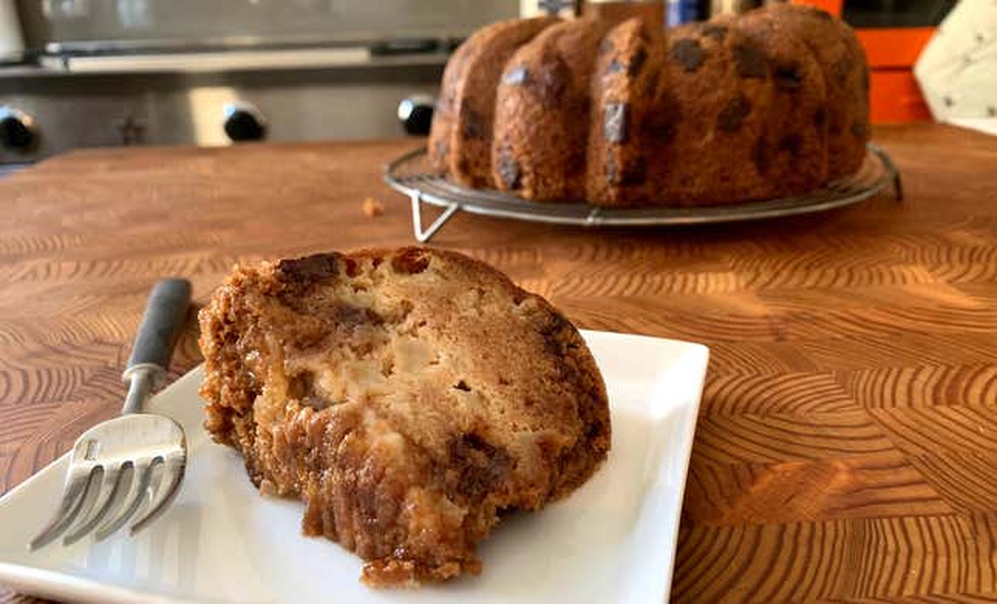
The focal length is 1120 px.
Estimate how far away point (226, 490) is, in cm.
29.8
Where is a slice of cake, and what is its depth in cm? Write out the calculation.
Position in the image: (402, 399)
Endpoints: (201, 343), (603, 458)
Apparent size = √((603 - 201)² + (458 - 343)²) = 418 px
Actual size ≈ 11.0 cm
Depth = focal length × actual size / apparent size = 1120 × 11.0 / 418 = 29.5 cm
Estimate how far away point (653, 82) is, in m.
0.53
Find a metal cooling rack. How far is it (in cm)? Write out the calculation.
Position in the image: (608, 217)
Endpoints: (394, 189), (900, 198)
Apparent size = √((900 - 394)² + (198 - 189)²) = 506 px
Actual size ≈ 25.2 cm
Depth = focal length × actual size / apparent size = 1120 × 25.2 / 506 = 55.8 cm
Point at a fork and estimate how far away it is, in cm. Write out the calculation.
Position in the image: (127, 439)
Endpoints: (96, 538), (186, 281)
Apparent size = √((186 - 96)² + (538 - 281)²) = 272 px
Actual size ≈ 7.4 cm
Depth = focal length × actual size / apparent size = 1120 × 7.4 / 272 = 30.5 cm
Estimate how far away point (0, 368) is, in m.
0.41
